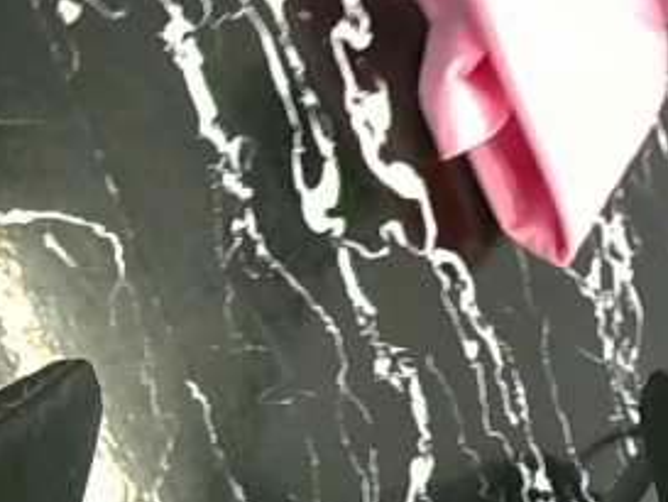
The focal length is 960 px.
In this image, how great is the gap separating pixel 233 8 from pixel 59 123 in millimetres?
78

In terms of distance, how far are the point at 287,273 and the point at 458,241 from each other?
9.5 cm

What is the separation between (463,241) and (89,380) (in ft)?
0.810

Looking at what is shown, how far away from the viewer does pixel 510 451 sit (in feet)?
1.231

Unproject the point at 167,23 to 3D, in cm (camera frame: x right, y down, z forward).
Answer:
(-4.8, -6.6, 28.2)

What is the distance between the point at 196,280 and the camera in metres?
0.274

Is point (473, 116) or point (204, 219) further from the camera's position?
point (473, 116)

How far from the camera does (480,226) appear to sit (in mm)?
385

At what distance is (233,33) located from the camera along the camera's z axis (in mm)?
300

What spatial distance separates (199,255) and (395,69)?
124mm

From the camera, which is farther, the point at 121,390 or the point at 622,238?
the point at 622,238

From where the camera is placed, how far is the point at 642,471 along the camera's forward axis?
0.462m

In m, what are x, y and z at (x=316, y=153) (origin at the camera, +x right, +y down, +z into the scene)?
(-0.005, -0.032, 0.319)

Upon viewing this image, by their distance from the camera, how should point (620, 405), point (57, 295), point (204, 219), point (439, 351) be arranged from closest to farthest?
point (57, 295)
point (204, 219)
point (439, 351)
point (620, 405)

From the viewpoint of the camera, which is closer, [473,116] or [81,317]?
[81,317]

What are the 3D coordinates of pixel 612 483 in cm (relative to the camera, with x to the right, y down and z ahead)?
(13.0, 10.8, 43.4)

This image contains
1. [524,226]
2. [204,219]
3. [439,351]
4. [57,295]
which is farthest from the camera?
[524,226]

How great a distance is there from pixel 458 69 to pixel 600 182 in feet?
0.268

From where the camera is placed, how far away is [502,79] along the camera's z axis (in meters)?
0.346

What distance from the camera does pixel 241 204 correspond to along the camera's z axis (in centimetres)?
29.2

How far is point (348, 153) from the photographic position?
33.1 centimetres

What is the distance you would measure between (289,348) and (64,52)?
10.9cm

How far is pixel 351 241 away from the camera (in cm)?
32.5
